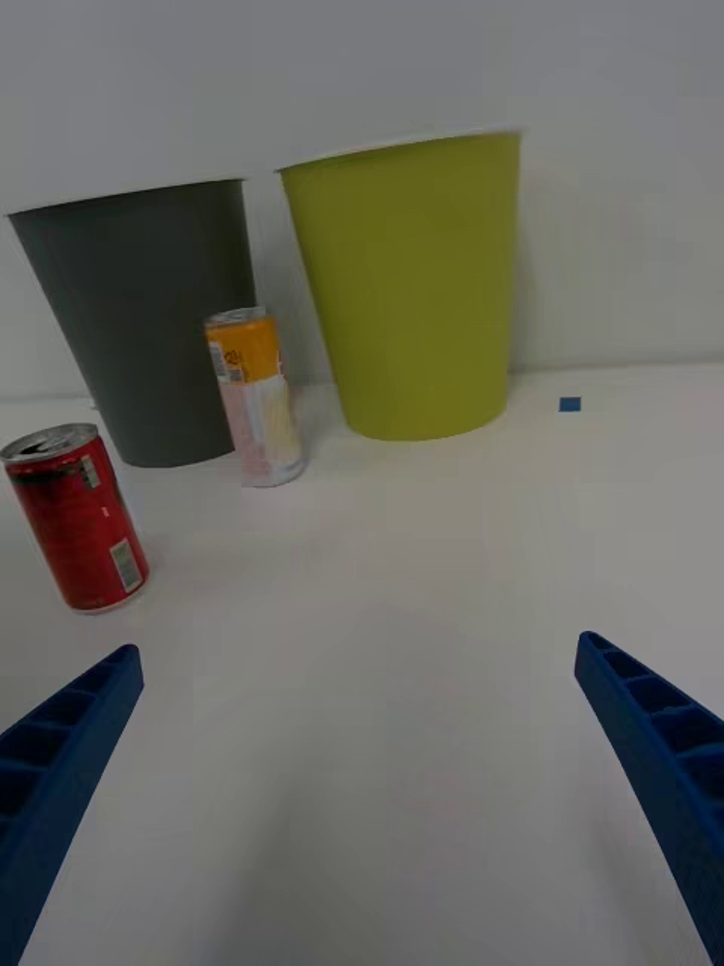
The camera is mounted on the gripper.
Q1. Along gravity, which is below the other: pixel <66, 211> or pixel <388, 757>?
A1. pixel <388, 757>

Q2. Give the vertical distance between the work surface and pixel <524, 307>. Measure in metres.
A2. 0.068 m

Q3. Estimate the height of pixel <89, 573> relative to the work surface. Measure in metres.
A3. 0.032 m

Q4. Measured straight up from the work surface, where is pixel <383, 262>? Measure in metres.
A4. 0.151 m

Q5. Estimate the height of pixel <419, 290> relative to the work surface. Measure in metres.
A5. 0.127 m

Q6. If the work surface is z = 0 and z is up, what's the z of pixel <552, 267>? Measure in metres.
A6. 0.104 m

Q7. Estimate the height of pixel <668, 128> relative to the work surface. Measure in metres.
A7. 0.210 m

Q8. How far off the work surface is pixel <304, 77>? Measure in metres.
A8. 0.303 m

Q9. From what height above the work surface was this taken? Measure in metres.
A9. 0.207 m

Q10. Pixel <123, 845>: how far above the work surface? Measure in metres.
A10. 0.000 m

